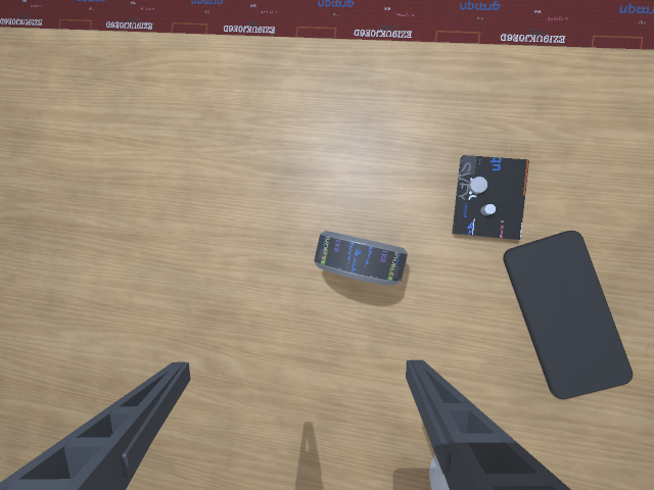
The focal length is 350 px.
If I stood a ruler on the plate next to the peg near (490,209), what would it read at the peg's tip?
0.013 m
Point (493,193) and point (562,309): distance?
0.132 m
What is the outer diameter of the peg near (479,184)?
0.016 m
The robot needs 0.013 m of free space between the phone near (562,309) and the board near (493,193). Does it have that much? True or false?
false
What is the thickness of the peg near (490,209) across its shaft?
0.010 m
